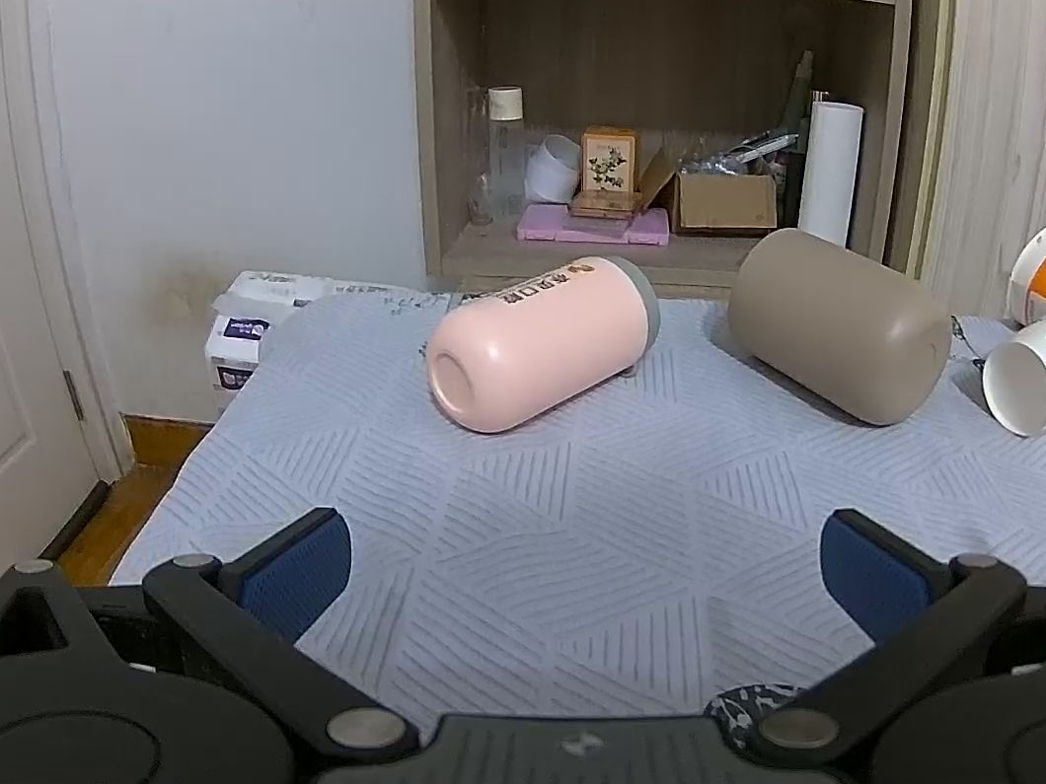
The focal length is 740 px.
(1) Determine whether the pink cup @ (527,346) is narrower than 4 inches.
[A] Yes
[B] No
Solution: [A]
(2) Checking: how far is the pink cup @ (527,346) from my camera right now?
[A] 6.7 inches
[B] 3.5 inches
[C] 12.8 inches
[D] 24.5 inches
Solution: [C]
